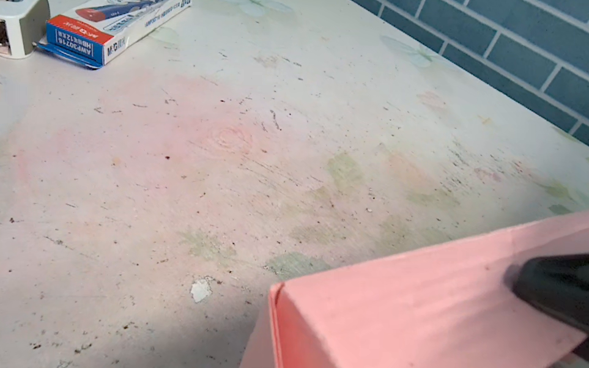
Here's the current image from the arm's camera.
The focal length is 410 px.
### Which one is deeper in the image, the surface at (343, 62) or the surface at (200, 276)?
surface at (343, 62)

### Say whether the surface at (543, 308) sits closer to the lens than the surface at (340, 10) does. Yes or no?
yes

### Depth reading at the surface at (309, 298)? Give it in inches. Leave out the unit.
3.4

